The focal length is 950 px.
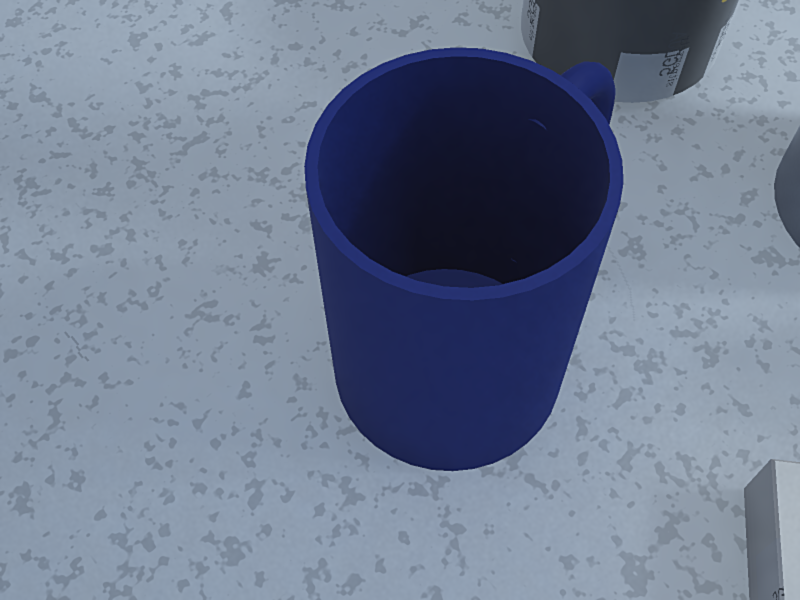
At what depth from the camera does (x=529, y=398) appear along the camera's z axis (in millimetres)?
252

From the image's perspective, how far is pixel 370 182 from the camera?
259 mm

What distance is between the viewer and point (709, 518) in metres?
0.275

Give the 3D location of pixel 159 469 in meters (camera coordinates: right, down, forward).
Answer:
(-0.072, 0.051, 0.284)

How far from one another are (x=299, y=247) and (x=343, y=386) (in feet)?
0.221

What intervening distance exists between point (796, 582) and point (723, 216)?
13.5 cm

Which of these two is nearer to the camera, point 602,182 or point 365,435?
point 602,182

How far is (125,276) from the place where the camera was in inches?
12.54

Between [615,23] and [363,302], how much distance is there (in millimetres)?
162

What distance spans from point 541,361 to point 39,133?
0.218 m

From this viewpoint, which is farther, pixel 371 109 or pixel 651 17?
pixel 651 17

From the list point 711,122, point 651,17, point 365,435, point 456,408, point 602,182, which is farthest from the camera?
point 711,122

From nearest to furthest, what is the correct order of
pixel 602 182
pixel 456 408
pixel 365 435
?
pixel 602 182 < pixel 456 408 < pixel 365 435

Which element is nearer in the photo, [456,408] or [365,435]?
[456,408]

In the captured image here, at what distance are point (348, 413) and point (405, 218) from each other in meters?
0.062

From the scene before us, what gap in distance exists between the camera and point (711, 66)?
0.355 meters

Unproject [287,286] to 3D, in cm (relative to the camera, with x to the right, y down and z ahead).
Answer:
(-3.7, -0.4, 31.6)

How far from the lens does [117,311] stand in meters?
0.312

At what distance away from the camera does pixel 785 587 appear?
239 millimetres

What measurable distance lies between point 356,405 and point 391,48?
0.162 metres

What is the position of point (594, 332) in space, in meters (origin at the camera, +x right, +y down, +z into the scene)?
(0.063, 0.010, 0.306)

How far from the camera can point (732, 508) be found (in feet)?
0.907

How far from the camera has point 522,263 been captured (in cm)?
29.3
